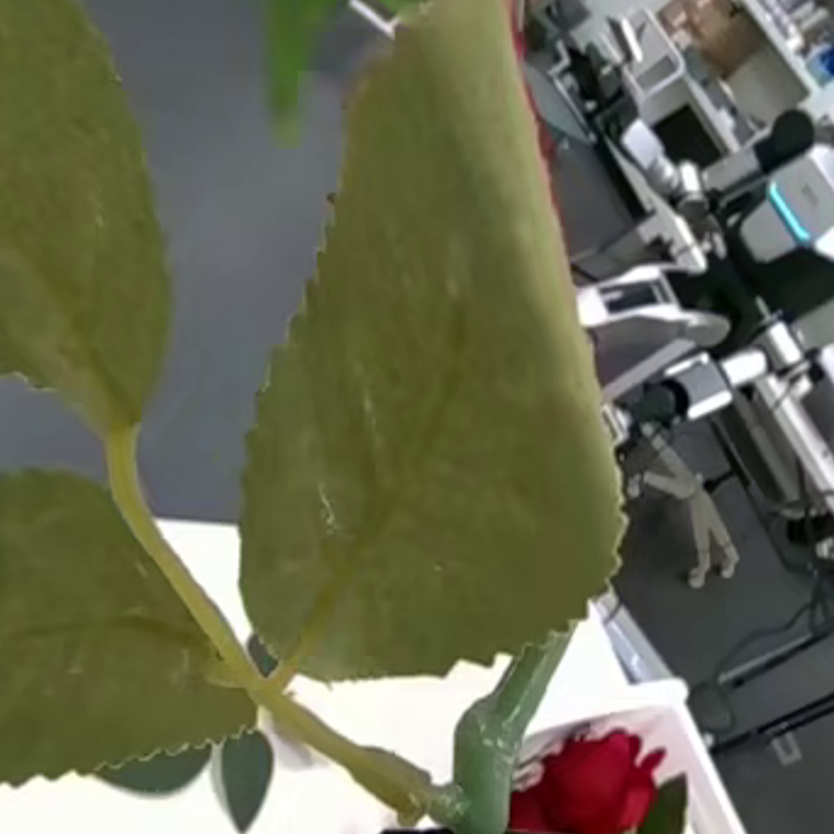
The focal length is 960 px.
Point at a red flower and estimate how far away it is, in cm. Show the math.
Pixel: (591, 791)
Edges: (543, 773), (652, 801)
Span in pixels = √((652 − 543)² + (801 − 773)²) = 113 px
True span ≈ 7.9 cm
Depth = focal length × true span / span in pixels = 960 × 7.9 / 113 = 67.1 cm
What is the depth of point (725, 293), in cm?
214.8
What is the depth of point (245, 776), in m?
0.526
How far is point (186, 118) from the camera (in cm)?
254.8
